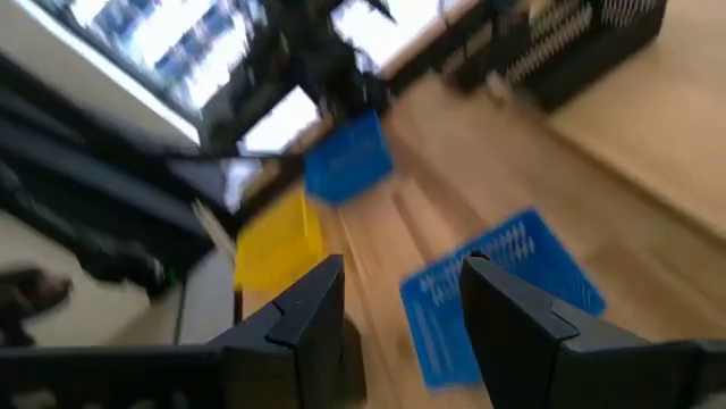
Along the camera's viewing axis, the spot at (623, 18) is 371 mm out.
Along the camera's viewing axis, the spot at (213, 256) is 813 mm out.
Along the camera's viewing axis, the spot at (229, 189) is 828 mm out.
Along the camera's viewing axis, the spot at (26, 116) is 590 mm out.
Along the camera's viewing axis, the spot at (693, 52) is 343 mm out.
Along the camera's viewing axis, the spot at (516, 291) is 79 mm out.
